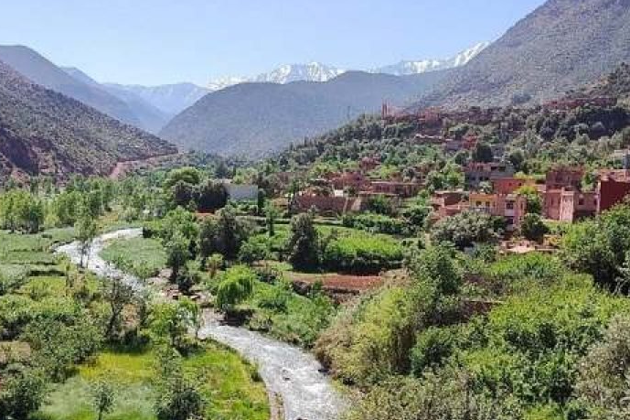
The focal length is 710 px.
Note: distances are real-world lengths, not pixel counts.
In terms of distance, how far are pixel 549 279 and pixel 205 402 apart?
65.3 ft

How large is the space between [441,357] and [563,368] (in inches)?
243

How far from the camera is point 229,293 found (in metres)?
52.6

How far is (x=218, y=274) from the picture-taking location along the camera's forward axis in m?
64.4

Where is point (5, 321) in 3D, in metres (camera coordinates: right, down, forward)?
(-18.02, 6.51, 40.95)

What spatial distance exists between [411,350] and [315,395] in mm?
5832

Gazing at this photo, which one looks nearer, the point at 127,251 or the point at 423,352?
the point at 423,352

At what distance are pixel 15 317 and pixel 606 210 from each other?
38.8 meters

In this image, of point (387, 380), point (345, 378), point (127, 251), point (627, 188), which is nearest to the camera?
point (387, 380)

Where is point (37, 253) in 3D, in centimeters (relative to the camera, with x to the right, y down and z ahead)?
(-2789, 441, 7065)

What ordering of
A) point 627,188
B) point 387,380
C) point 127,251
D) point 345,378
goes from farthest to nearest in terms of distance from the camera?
point 127,251
point 627,188
point 345,378
point 387,380

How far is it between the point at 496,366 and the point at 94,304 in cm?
2866

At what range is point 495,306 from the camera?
120 ft

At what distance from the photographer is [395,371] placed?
3466 cm

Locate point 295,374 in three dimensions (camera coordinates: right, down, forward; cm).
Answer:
(-110, 944, 4031)

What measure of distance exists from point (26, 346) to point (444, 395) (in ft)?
88.5

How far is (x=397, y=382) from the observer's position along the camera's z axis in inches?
1097

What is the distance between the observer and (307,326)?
160 ft

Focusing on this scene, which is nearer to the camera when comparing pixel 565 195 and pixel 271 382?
pixel 271 382

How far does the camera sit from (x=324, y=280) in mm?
61720

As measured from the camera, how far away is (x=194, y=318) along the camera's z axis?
4370 centimetres

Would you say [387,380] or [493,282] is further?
[493,282]

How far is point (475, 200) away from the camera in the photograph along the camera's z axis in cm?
6796
